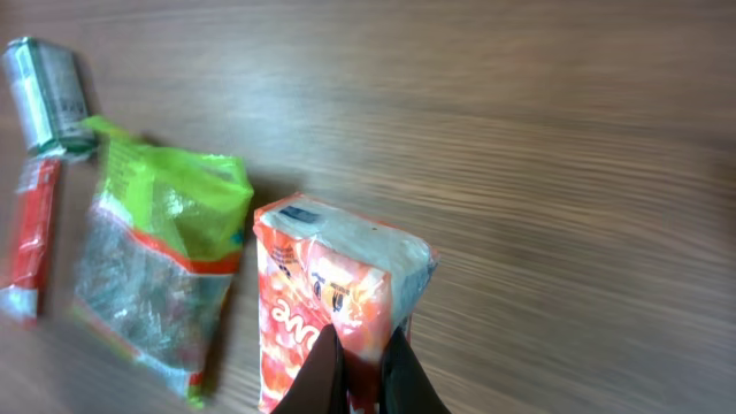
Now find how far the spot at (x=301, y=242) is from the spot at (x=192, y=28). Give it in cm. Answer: They're about 24.6 cm apart.
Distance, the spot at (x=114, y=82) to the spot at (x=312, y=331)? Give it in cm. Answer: About 30.1 cm, straight-line.
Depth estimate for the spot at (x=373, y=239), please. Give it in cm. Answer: It's roughly 9.4 cm from the lens.
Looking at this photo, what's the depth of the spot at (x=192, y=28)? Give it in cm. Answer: About 26.6 cm from the camera.
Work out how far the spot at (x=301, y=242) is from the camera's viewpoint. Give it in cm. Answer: 9.2 cm, roughly.
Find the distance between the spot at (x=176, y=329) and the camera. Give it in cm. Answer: That's 23.1 cm.
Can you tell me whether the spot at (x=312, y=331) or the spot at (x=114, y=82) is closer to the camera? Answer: The spot at (x=312, y=331) sits closer.
